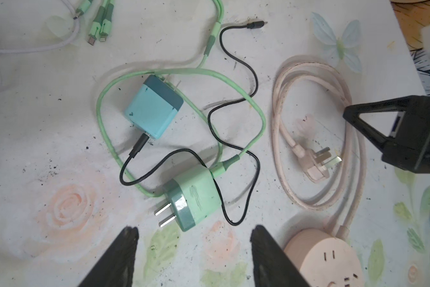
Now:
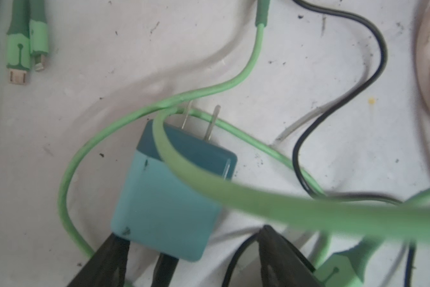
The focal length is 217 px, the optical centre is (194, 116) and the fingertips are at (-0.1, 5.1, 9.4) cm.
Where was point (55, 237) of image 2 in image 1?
[86, 120]
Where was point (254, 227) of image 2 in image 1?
[183, 146]
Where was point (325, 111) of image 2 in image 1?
[228, 102]
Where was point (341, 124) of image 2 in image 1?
[234, 111]
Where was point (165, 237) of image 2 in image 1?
[147, 122]
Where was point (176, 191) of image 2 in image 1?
[156, 105]
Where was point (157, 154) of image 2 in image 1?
[152, 87]
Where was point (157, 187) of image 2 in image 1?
[148, 100]
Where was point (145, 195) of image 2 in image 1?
[143, 102]
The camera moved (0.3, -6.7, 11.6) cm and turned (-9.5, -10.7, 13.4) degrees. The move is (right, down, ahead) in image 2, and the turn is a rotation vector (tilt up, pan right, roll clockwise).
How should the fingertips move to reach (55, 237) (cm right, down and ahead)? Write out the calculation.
Same point in image 1: (86, 120)
Lens distortion: small
Corrected for the turn = (86, 120) rotated by (9.5, 10.7, -13.4) degrees = (132, 104)
Shift in y = 104 - 237 = -133 px
Pixels from centre = 104 - 116 = -12 px
Depth = (focal length * move down - pixels from centre * move ahead) / shift = (217 * (-6.7) - (-12) * 11.6) / (-133) = (-1453.9 - (-139.2)) / (-133) = -1314.7 / (-133) = 9.9 cm
Right of the camera ≈ -6.3 cm
Down from the camera ≈ 5.1 cm
From the fingertips = (right, down, depth) - fingertips = (-6.3, 5.1, 9.9) - (-0.1, 5.1, 9.4) = (-6.2, 0.0, 0.5) cm
Between the fingers? no
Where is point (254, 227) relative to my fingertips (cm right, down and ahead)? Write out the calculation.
Same point in image 1: (183, 146)
Lens distortion: small
Corrected for the turn = (183, 146) rotated by (9.5, 10.7, -13.4) degrees = (226, 107)
Shift in y = 107 - 227 = -120 px
Pixels from centre = 107 - 116 = -9 px
Depth = (focal length * move down - pixels from centre * move ahead) / shift = (217 * (-6.7) - (-9) * 11.6) / (-120) = (-1453.9 - (-104.4)) / (-120) = -1349.5 / (-120) = 11.2 cm
Right of the camera ≈ 3.1 cm
Down from the camera ≈ 5.4 cm
From the fingertips = (right, down, depth) - fingertips = (3.1, 5.4, 11.2) - (-0.1, 5.1, 9.4) = (3.2, 0.3, 1.8) cm
Between the fingers? maybe
